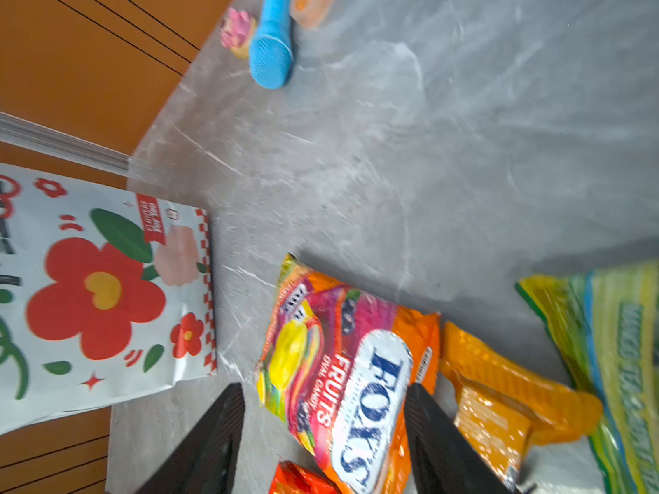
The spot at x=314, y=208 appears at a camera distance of 10.7 inches.
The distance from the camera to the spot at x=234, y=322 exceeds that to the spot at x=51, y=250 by 4.3 inches.
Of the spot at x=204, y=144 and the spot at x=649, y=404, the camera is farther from the spot at x=204, y=144.
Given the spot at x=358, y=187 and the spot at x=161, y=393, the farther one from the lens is the spot at x=161, y=393.
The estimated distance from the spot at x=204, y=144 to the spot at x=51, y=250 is 11.0 inches.
